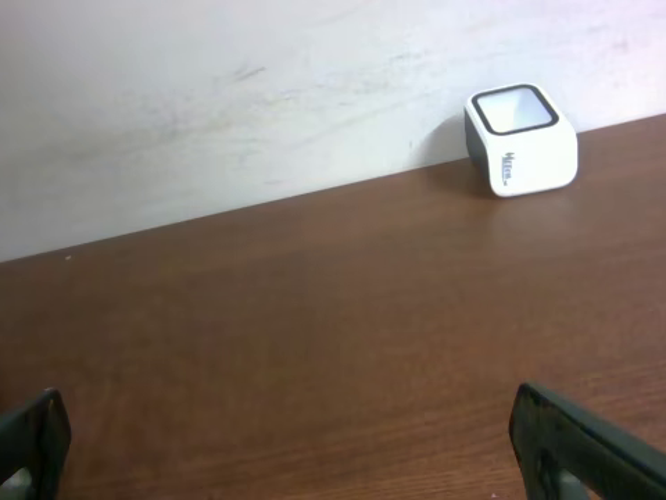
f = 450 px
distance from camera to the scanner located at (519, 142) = 49 centimeters
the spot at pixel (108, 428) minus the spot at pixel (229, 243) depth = -22 centimeters
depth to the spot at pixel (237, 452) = 29 centimeters
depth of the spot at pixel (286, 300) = 42 centimeters
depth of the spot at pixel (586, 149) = 58 centimeters
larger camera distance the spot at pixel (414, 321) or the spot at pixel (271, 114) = the spot at pixel (271, 114)
